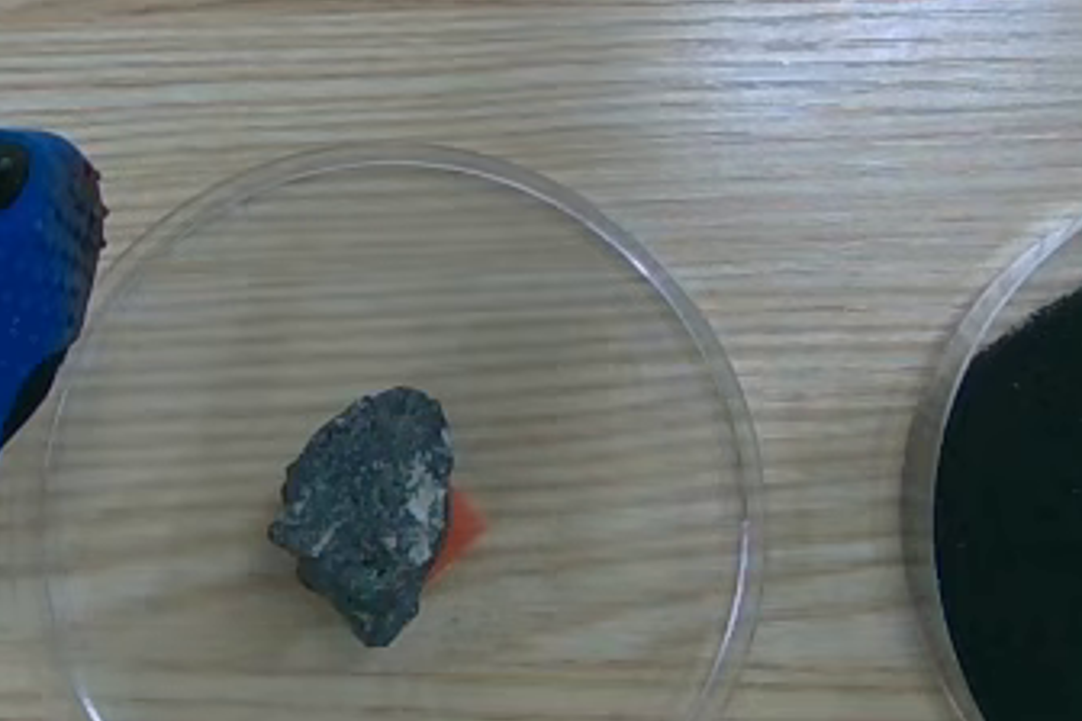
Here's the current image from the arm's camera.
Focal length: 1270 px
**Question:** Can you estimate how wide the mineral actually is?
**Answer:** My estimate is 2.0 centimetres.

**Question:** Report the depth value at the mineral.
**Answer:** Its depth is about 15.0 centimetres.

